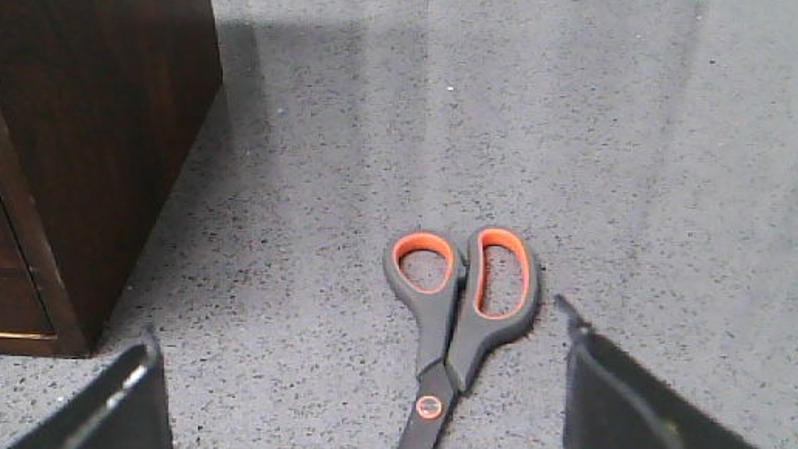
### How far ahead of the fingertips is the scissors, measured along the gripper's pointing direction (centimetres)?
Roughly 19.4 centimetres

### Looking at the image, is the scissors situated on the gripper's left or right?
Right

